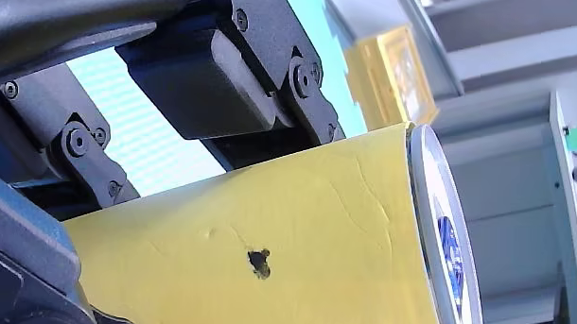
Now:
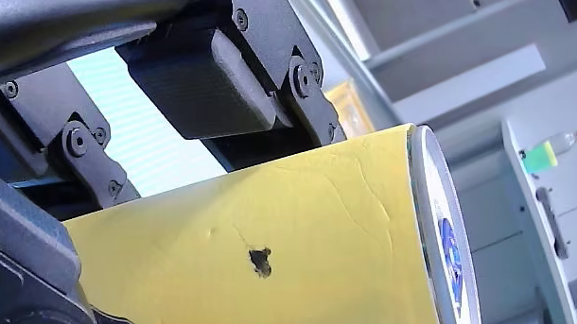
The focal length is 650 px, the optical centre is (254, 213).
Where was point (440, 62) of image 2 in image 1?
[500, 23]
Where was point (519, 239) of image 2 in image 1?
[550, 211]
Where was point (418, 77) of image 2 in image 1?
[476, 33]
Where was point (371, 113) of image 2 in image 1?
[424, 60]
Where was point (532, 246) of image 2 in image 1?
[560, 223]
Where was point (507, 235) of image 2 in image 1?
[539, 205]
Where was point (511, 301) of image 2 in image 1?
[532, 271]
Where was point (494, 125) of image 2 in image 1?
[543, 94]
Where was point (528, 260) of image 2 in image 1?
[555, 234]
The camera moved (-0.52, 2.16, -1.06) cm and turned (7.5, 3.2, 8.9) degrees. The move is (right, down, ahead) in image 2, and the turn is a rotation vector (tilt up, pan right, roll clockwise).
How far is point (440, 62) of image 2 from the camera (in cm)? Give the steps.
Match in image 1: (500, 23)
Lens distortion: too large to triangulate
Depth by eye ≈ 257.7 cm
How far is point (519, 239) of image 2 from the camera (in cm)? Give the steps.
Match in image 1: (550, 211)
Lens distortion: too large to triangulate
Depth by eye ≈ 236.0 cm
